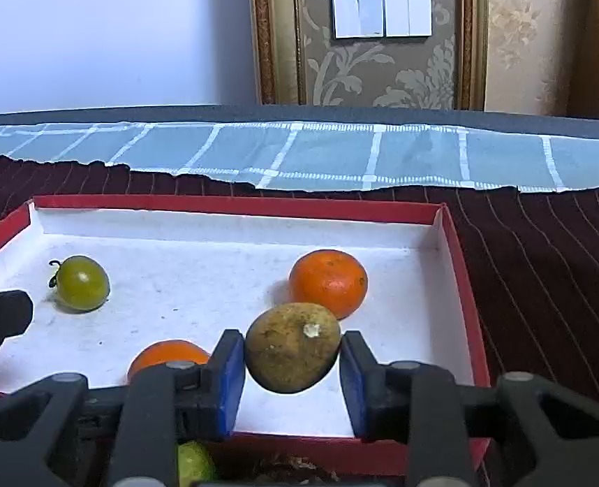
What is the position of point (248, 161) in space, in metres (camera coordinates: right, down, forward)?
(-0.051, -0.082, 0.513)

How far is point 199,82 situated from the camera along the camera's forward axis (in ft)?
3.104

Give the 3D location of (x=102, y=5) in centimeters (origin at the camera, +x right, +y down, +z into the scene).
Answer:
(-37.0, -44.2, 85.2)

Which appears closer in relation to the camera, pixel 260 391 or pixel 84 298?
pixel 260 391

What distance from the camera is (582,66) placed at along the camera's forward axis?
89.8cm

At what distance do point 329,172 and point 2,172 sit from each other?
1.210 ft

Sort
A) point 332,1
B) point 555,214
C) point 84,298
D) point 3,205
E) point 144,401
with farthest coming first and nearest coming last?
1. point 332,1
2. point 3,205
3. point 555,214
4. point 84,298
5. point 144,401

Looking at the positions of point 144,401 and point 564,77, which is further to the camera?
point 564,77

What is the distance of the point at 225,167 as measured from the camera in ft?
1.651

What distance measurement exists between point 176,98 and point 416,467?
97.8 cm

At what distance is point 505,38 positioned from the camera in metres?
0.905

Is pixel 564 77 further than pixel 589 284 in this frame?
Yes

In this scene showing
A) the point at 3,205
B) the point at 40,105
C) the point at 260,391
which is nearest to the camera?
the point at 260,391

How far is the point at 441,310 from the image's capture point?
0.290 meters

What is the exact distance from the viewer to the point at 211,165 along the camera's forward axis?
1.673 ft

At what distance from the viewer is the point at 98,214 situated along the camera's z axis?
375mm

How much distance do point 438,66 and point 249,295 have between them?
717 millimetres

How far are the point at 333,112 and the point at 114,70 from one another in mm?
536

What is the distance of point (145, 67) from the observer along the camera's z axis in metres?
0.921

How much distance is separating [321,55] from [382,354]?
0.690 metres

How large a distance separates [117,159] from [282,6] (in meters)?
0.427

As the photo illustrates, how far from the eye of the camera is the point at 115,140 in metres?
0.581

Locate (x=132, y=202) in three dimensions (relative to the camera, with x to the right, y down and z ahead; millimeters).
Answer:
(-123, -30, 370)
